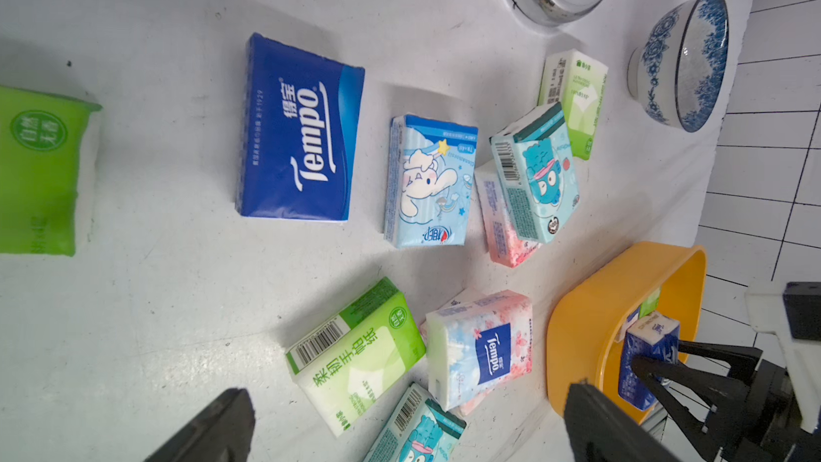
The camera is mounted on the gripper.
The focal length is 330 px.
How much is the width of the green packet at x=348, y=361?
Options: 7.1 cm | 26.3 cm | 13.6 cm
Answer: 7.1 cm
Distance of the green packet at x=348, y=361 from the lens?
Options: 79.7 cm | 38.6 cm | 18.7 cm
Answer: 18.7 cm
